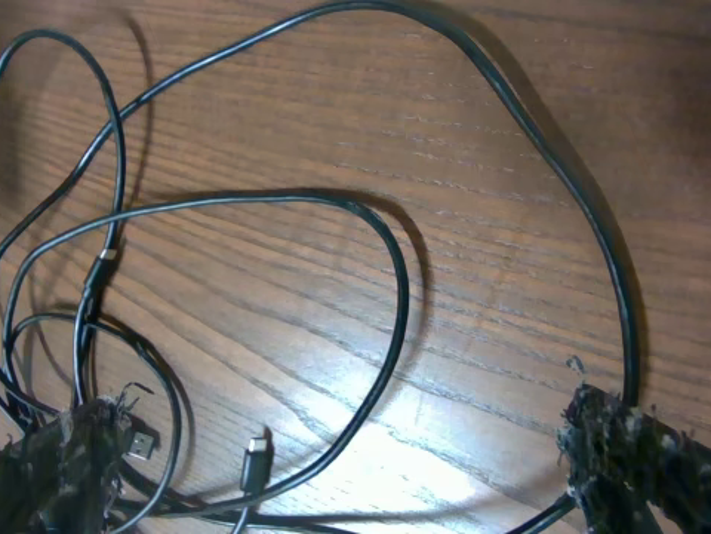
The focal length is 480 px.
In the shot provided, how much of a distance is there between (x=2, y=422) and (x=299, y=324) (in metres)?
0.255

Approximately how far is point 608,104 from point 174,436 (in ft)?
0.832

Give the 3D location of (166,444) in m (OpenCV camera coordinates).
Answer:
(-0.106, 0.100, 0.264)

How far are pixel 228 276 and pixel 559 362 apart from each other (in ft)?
0.505

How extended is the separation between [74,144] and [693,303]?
1.029 ft

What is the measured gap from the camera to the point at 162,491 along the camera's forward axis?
0.829 feet

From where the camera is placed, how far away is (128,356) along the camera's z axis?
10.66 inches

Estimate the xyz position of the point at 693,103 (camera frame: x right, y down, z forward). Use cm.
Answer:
(11.2, -5.5, 16.5)

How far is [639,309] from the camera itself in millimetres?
175

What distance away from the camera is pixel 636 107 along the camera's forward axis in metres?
0.171

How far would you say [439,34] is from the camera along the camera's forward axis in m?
0.194

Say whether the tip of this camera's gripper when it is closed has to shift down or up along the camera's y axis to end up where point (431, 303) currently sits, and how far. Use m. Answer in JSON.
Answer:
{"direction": "up", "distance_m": 0.019}

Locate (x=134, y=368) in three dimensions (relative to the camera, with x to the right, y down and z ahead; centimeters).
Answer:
(-12.8, 5.8, 27.0)

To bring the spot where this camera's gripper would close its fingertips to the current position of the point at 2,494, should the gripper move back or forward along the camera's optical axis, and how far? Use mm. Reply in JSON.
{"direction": "back", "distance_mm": 31}

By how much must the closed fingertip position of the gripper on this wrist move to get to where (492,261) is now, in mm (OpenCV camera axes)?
(59, -36, 97)

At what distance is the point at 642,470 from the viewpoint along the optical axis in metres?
0.078

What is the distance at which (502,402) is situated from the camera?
194mm

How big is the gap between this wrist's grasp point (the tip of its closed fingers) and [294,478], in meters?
0.148

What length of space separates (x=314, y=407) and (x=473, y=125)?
0.143 m

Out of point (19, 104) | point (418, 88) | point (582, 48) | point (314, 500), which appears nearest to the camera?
point (582, 48)

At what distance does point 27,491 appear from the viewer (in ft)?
0.228

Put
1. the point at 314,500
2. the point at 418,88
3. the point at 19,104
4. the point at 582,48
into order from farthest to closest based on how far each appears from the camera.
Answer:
the point at 19,104, the point at 314,500, the point at 418,88, the point at 582,48

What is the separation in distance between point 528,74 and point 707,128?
0.061 meters

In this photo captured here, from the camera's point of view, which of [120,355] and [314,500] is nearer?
[314,500]

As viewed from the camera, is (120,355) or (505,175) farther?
(120,355)

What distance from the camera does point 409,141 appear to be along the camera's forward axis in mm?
201
